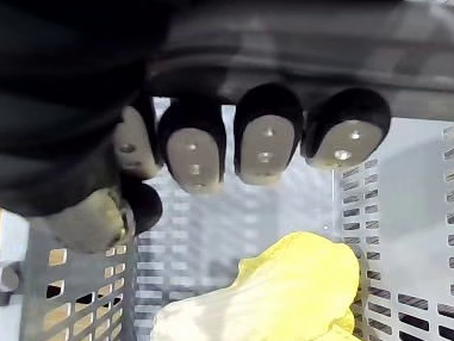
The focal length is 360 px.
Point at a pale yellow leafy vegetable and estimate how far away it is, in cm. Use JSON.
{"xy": [283, 320], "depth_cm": 28.7}
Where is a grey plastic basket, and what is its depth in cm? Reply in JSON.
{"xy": [430, 215], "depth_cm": 23.3}
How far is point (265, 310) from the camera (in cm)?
29.0
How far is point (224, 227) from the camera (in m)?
0.343
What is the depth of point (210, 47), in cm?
7.4
